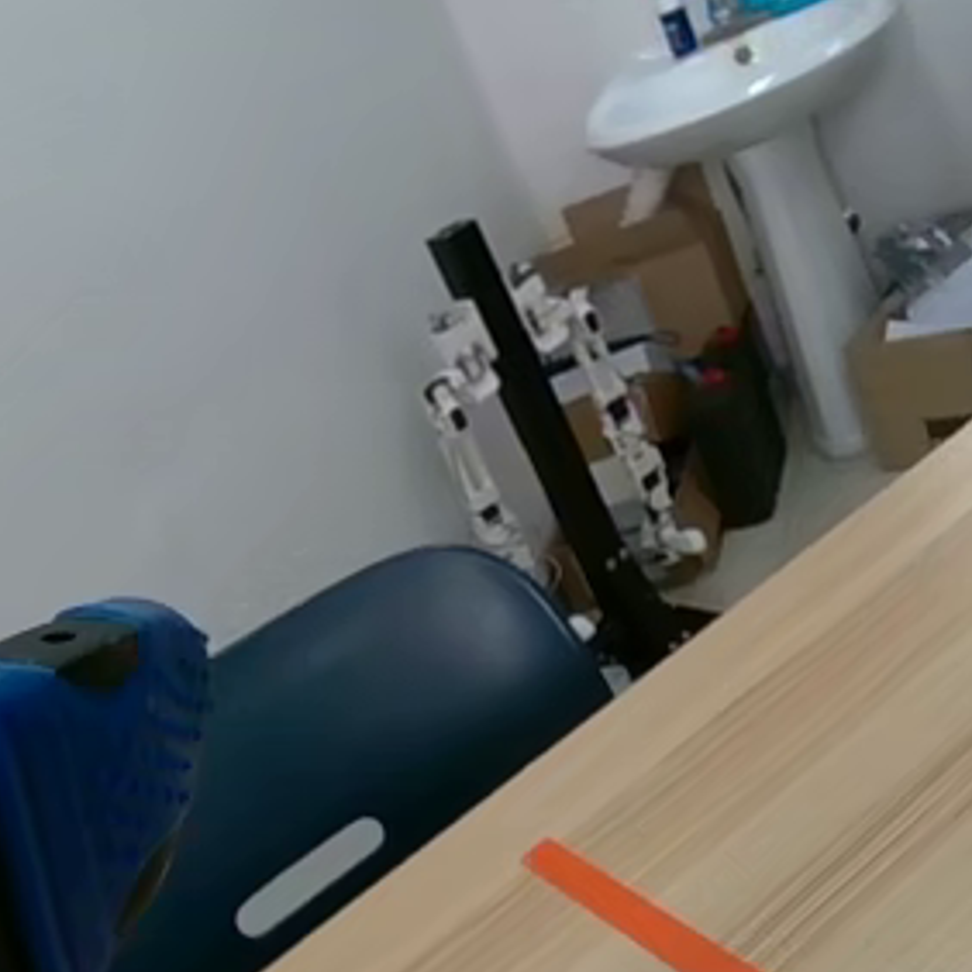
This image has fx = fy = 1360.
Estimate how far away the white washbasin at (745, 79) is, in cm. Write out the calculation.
True size ≈ 50.7 cm
Edges: (595, 147), (893, 13)
Size in pixels = √((893 - 595)² + (147 - 13)²) = 327 px
Distance = focal length × true size / size in pixels = 1360 × 50.7 / 327 = 210.9 cm
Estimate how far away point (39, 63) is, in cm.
147.3
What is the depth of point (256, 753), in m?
0.84
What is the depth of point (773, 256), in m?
2.42
